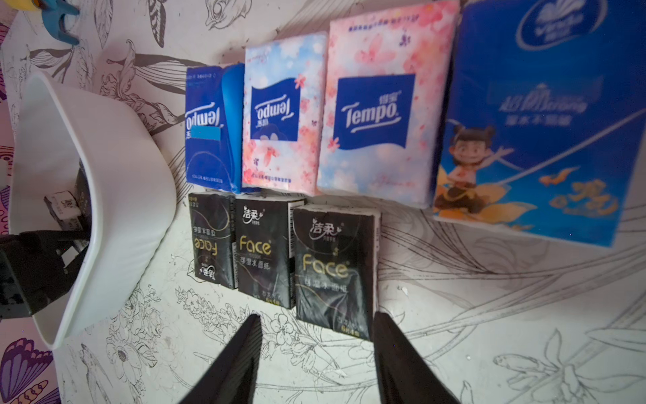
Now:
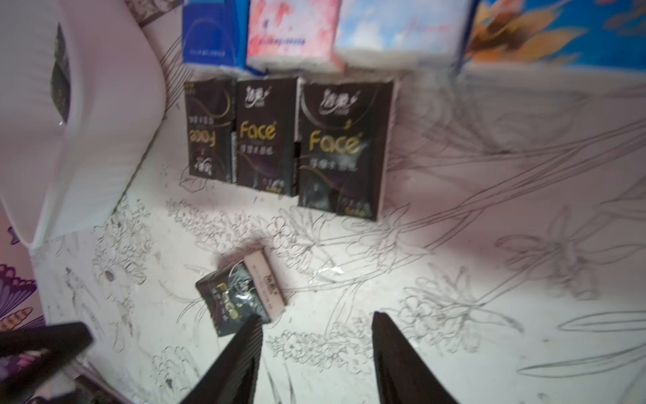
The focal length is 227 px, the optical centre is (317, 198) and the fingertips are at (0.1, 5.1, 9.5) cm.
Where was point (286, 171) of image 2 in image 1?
[283, 285]
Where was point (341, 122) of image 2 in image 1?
[329, 248]
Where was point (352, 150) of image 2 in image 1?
[342, 275]
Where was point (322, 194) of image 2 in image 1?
[318, 311]
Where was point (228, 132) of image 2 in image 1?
[229, 243]
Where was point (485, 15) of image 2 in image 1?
[445, 180]
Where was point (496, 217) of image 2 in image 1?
[490, 335]
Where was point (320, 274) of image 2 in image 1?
[325, 375]
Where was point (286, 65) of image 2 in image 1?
[277, 189]
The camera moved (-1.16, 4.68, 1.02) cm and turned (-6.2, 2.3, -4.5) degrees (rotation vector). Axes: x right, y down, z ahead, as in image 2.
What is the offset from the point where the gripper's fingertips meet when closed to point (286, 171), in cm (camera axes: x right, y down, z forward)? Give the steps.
In image 1: (283, 285)
Lens distortion: small, but non-square pixels can throw off triangulation
Depth: about 13.0 cm
Right of the camera = (x - centre x) * depth / focal length = (286 - 317) * 13.0 / 227 = -1.8 cm
Down from the camera = (y - centre y) * depth / focal length = (171 - 198) * 13.0 / 227 = -1.5 cm
Offset = (right, down, depth) - fingertips = (-1.8, -1.5, 13.0) - (0.1, 5.1, 9.5) = (-1.9, -6.6, 3.5) cm
Would the fingertips close on that exact spot? no
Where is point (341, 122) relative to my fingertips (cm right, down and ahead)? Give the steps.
In image 1: (329, 248)
Lens distortion: small, but non-square pixels can throw off triangulation
Depth: about 11.2 cm
Right of the camera: about 1.2 cm
Down from the camera: about -3.5 cm
Offset = (right, down, depth) - fingertips = (1.2, -3.5, 11.2) - (0.1, 5.1, 9.5) = (1.1, -8.6, 1.7) cm
Would the fingertips close on that exact spot? no
